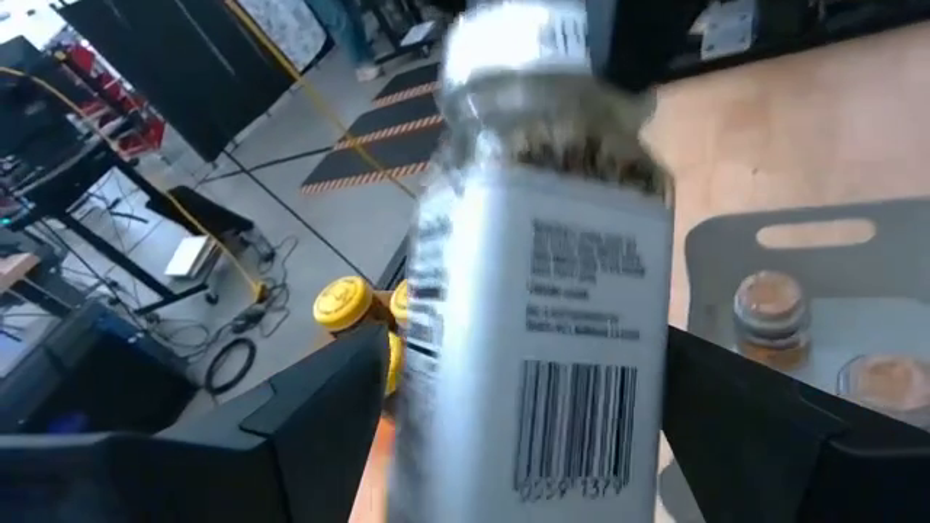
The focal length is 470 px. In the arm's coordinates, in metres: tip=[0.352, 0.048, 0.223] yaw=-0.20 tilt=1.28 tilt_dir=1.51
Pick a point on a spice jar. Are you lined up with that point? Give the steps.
Spice jar: pixel (770, 305)
Spot straight below the gripper: (512, 348)
Gap right in the image ~ 0.103 m
Gap up in the image ~ 0.116 m
Image right, in the arm's axes = (cos(yaw), sin(yaw)) = (cos(-0.20), sin(-0.20)) = (0.980, -0.199)
Image up, in the arm's axes = (-sin(yaw), cos(yaw)) = (0.199, 0.980)
Move = gap right * image right + gap up * image up = 0.103 * (0.980, -0.199) + 0.116 * (0.199, 0.980) = (0.124, 0.093) m
Goal = tip + move = (0.352, 0.048) + (0.124, 0.093) = (0.476, 0.141) m
Length of the move = sqrt(0.124**2 + 0.093**2) = 0.155 m
Lined up (within 0.02 m)? 0.155 >= 0.02, so no
